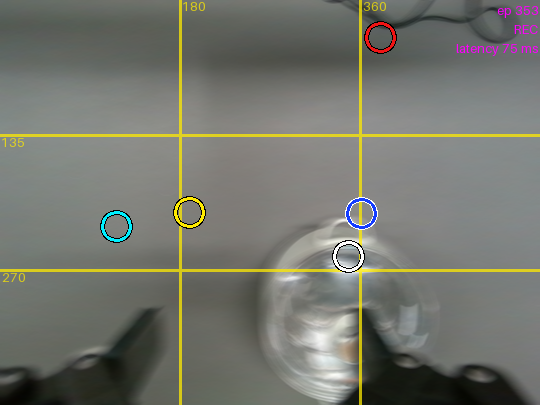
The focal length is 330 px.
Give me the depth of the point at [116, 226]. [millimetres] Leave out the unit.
586

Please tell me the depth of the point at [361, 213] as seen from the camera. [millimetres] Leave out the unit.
581

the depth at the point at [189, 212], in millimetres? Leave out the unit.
581

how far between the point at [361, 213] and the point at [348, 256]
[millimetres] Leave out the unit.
93

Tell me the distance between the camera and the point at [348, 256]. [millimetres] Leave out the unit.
530

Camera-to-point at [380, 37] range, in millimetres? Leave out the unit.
540

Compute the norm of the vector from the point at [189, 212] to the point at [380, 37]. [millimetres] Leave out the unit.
440

